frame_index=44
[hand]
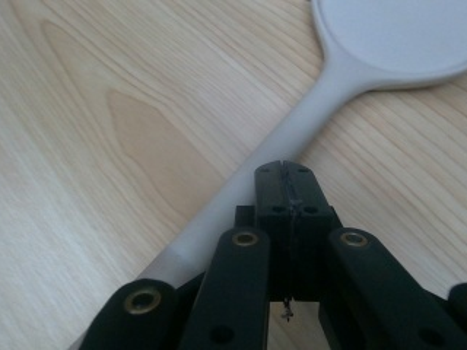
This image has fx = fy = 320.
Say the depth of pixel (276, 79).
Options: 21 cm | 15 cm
15 cm
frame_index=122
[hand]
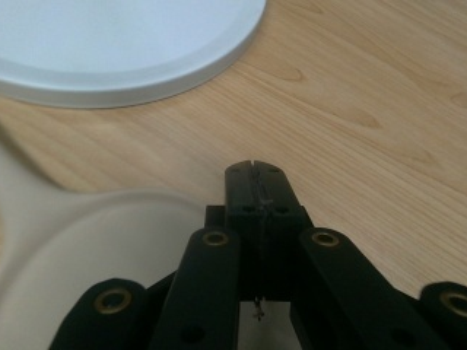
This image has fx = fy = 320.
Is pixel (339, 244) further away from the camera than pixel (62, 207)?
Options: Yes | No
No
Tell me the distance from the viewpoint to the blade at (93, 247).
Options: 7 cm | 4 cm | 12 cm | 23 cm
12 cm
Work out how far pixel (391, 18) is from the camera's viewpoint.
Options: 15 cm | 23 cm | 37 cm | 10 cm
23 cm
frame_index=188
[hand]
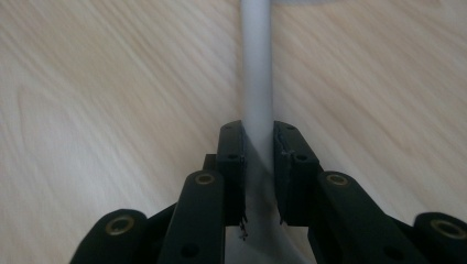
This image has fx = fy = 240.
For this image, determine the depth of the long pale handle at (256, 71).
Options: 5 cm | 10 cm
10 cm
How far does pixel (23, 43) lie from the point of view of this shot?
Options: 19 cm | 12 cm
12 cm
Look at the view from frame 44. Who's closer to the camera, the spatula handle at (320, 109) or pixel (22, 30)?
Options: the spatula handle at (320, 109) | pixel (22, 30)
the spatula handle at (320, 109)
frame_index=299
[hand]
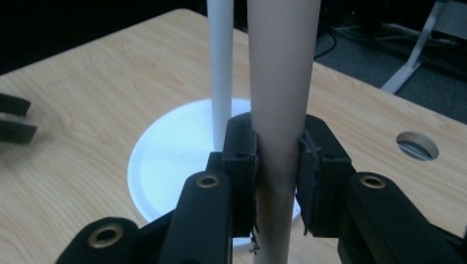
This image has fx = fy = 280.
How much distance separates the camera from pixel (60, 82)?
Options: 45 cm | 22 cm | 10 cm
45 cm
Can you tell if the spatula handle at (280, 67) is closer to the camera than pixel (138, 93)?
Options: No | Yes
Yes
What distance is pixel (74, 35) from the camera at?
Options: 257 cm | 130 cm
130 cm
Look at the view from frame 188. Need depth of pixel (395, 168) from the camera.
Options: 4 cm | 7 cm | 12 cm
12 cm
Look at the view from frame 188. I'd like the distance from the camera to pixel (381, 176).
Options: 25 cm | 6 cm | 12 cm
12 cm
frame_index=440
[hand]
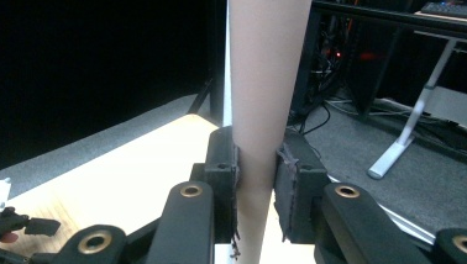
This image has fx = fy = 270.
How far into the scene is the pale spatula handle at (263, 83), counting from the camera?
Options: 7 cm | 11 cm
7 cm
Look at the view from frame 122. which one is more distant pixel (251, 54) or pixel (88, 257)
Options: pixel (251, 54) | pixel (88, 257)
pixel (251, 54)
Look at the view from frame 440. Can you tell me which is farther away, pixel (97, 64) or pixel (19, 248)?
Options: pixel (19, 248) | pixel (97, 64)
pixel (97, 64)
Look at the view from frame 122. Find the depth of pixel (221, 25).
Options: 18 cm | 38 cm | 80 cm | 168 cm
18 cm
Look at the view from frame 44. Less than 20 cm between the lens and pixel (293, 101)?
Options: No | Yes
Yes
